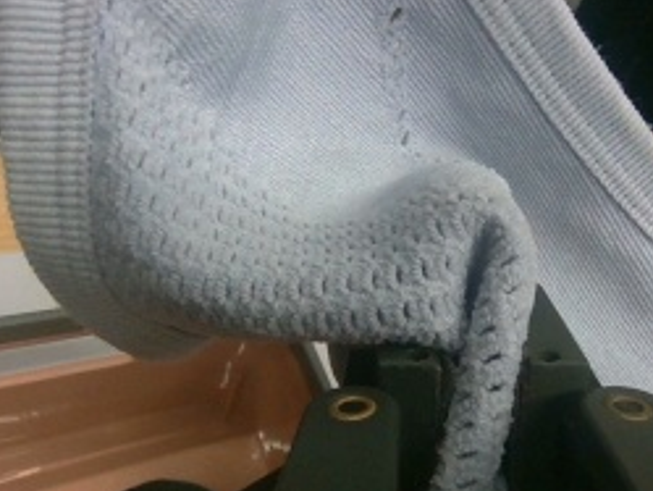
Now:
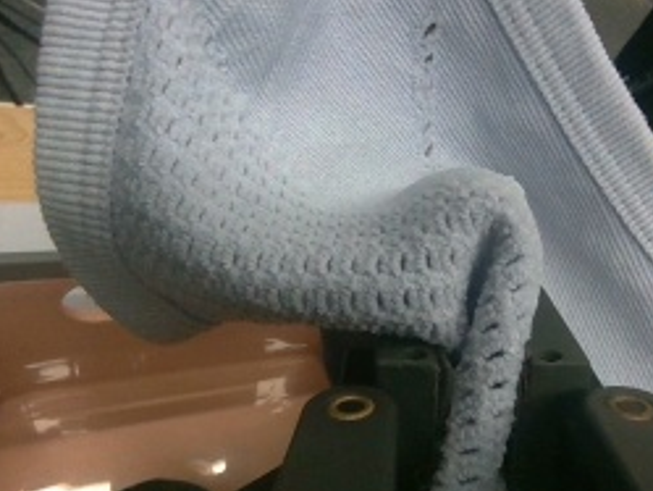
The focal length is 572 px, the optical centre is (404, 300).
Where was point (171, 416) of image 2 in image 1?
[45, 488]
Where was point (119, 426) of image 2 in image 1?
out of view
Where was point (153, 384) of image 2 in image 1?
[22, 456]
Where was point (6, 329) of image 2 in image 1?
out of view
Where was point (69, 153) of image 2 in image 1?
moved
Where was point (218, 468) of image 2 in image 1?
out of view
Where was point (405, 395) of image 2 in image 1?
on the gripper
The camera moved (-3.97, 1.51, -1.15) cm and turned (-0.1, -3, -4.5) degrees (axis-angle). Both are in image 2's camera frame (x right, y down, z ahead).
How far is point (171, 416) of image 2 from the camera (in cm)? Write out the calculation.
Same point in image 1: (45, 488)
Lens distortion: small
Without the rotation = (45, 488) rotated by (0.1, 3, 4.5) degrees = (73, 454)
Disparity in x = 73 - 171 = -98 px
Pixels from centre = 73 - 404 = -331 px
Depth = (focal length * move right - pixels from centre * move ahead) / disparity = (572 * (-3.97) - (-331) * (-1.15)) / (-98) = (-2270.84 - 380.65) / (-98) = -2651.49 / (-98) = 27.1 cm
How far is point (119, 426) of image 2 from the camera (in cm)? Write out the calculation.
Same point in image 1: out of view, so can't triangulate
Estimated depth: about 25.2 cm
